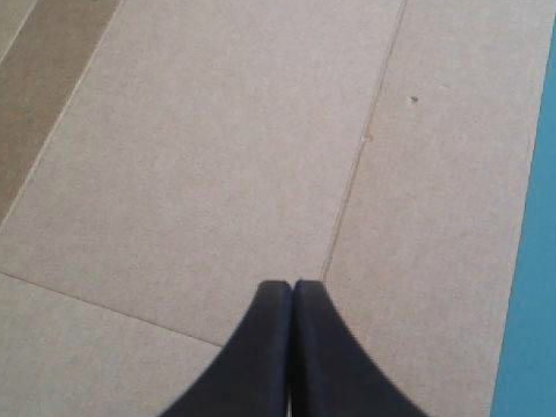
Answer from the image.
Can you tell me whether pixel (336, 12) or pixel (293, 277) is closer to the camera?
Pixel (293, 277)
How long would a straight line from pixel (129, 101) to pixel (313, 118) be (cm)?
About 11.6 cm
What's the camera depth reading for pixel (313, 118) (cm)?
About 35.0 cm
